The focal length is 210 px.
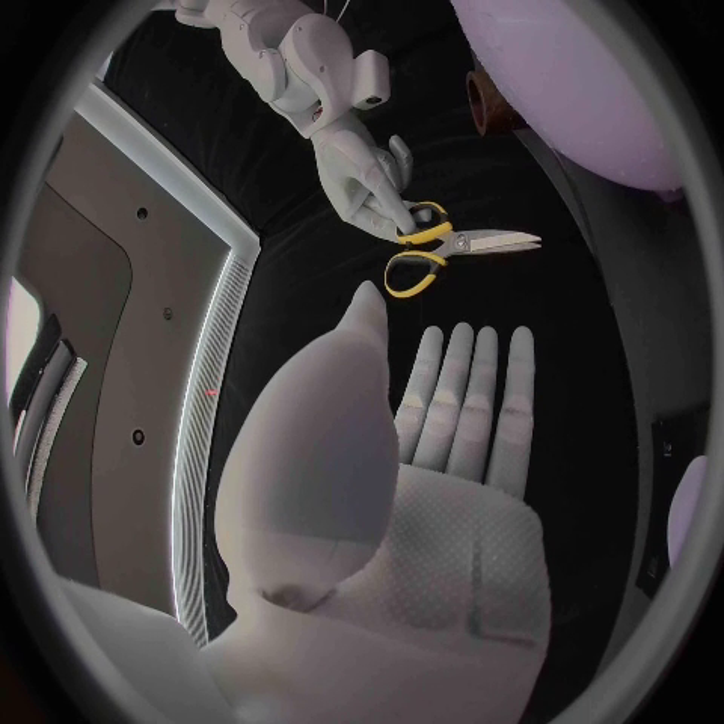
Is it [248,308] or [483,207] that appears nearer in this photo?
[483,207]

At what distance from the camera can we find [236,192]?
3.601 ft

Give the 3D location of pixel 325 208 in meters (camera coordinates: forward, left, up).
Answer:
(1.141, 0.242, 0.765)

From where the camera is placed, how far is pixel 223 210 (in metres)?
1.115

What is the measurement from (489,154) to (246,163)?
1376 millimetres

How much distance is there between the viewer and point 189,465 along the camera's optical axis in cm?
86.8

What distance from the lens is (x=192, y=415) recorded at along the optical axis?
36.78 inches

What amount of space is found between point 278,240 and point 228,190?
487 mm

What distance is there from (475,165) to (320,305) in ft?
2.784

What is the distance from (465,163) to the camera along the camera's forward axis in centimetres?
68.2

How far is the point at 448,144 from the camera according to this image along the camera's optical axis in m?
0.749

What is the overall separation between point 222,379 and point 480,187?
1.577m

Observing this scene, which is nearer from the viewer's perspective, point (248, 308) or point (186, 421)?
point (186, 421)

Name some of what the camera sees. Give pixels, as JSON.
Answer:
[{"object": "scissors", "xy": [442, 249]}]

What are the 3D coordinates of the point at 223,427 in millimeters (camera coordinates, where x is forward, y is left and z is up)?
(990, 797, -301)

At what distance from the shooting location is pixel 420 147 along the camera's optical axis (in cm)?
83.7

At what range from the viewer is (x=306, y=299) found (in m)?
0.932
